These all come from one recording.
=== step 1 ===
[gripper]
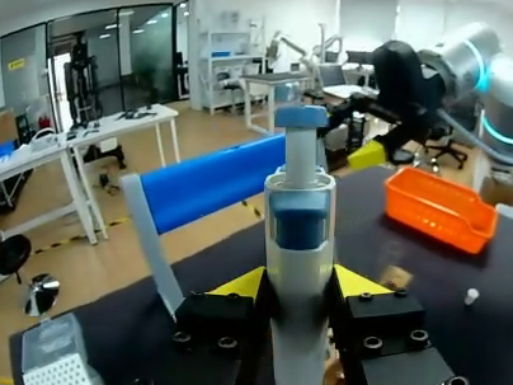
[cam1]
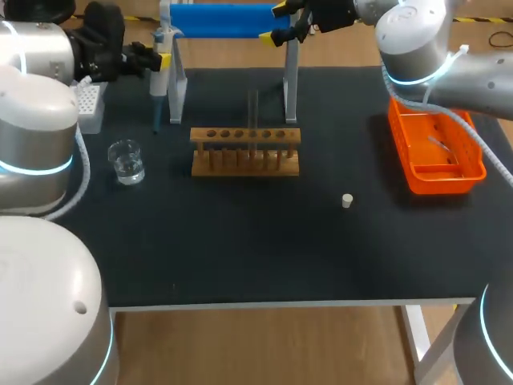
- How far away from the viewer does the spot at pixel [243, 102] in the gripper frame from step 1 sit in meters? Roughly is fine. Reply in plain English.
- Estimated at 4.7 m.
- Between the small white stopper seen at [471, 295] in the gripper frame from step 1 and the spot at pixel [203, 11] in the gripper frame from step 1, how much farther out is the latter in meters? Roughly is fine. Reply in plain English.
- 3.5 m, approximately.
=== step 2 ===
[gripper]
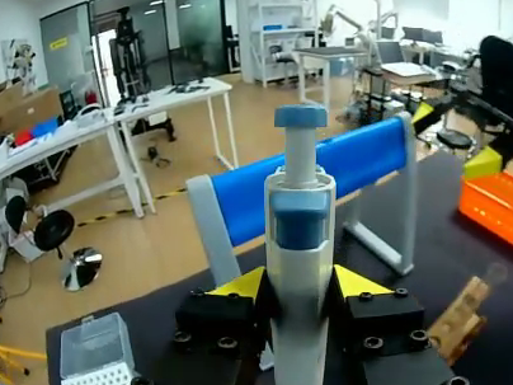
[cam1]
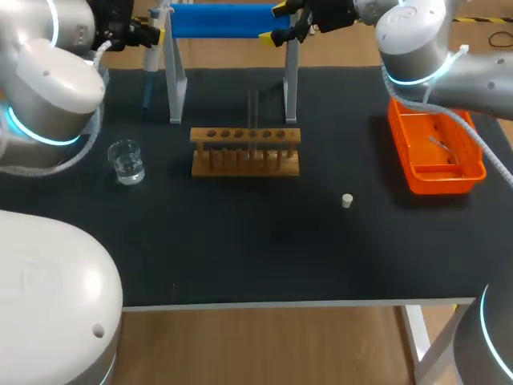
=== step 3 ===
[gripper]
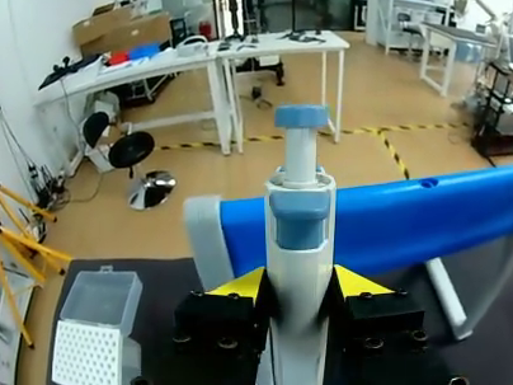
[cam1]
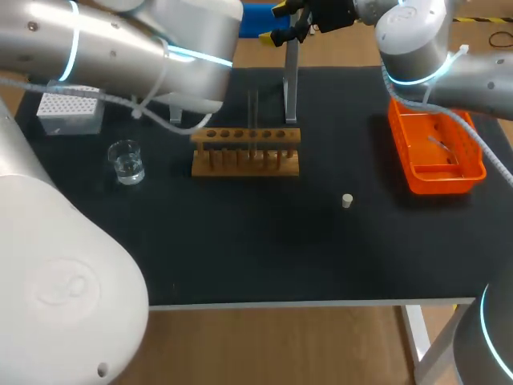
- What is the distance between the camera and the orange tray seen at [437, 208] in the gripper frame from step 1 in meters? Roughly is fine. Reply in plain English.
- The orange tray seen at [437, 208] in the gripper frame from step 1 sits about 0.5 m away.
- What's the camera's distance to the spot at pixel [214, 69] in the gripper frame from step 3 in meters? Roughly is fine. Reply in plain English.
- Depth: 1.5 m.
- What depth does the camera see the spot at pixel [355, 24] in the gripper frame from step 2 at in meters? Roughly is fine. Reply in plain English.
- It's about 2.2 m away.
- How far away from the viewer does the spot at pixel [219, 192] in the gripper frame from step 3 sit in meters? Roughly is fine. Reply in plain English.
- I'd estimate 1.7 m.
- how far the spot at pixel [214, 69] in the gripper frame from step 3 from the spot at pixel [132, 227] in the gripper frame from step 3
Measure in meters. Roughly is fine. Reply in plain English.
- roughly 1.1 m
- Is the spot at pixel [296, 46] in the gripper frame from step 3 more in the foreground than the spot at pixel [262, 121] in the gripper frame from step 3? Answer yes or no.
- Yes.
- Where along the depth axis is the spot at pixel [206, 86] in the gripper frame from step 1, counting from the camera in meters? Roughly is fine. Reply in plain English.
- 4.5 m or so.
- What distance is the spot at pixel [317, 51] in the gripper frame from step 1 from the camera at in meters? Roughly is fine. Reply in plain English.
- It's roughly 3.1 m from the lens.
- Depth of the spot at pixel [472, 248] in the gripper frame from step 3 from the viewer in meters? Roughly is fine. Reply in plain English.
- It's 0.4 m away.
